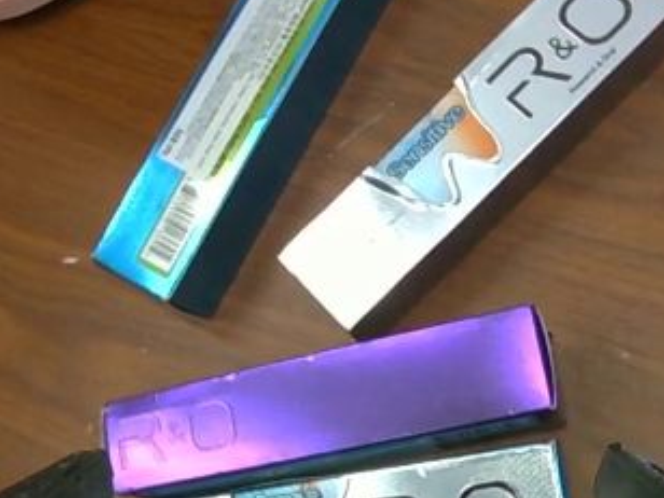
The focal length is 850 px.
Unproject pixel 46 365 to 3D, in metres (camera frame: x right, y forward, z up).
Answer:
(-0.144, 0.430, -0.059)

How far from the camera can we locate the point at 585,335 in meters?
0.35

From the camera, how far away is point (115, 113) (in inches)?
18.09

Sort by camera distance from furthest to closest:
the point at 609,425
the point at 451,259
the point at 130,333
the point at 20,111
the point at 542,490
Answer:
the point at 20,111 → the point at 130,333 → the point at 451,259 → the point at 609,425 → the point at 542,490

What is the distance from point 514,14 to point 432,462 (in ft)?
0.69

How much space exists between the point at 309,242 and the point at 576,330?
0.12m

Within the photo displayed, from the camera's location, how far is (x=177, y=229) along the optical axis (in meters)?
0.38

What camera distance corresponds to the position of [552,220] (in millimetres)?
368

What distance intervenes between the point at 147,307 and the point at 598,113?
227mm

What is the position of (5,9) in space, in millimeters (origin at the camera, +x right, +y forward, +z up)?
(-173, 474, 125)

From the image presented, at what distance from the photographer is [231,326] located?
403 millimetres

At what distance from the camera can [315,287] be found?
0.35 meters

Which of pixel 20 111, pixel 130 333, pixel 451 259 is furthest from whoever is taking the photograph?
pixel 20 111

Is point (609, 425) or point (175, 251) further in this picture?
point (175, 251)

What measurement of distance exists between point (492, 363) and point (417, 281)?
0.06 metres

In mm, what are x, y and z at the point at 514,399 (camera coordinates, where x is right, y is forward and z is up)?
(66, 303, -55)

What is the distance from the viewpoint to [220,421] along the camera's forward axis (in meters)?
0.34

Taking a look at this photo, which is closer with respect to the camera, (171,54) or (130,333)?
(130,333)

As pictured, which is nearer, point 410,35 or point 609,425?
point 609,425

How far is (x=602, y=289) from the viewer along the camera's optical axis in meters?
0.35

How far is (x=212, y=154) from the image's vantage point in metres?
0.39

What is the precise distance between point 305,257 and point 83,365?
142mm

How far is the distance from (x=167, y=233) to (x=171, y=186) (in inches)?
0.86
